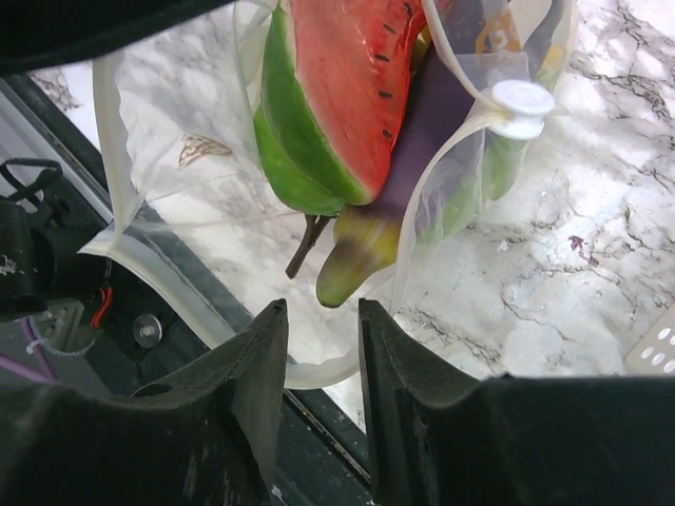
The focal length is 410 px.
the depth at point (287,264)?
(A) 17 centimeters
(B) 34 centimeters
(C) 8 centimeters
(B) 34 centimeters

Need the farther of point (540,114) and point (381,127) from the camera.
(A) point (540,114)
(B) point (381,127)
(B) point (381,127)

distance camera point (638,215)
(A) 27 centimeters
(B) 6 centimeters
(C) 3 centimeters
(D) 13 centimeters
(A) 27 centimeters

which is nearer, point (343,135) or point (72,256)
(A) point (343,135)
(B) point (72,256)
(A) point (343,135)

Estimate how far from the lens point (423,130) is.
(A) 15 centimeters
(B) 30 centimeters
(A) 15 centimeters

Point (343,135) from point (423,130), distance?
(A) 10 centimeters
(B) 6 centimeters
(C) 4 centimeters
(C) 4 centimeters

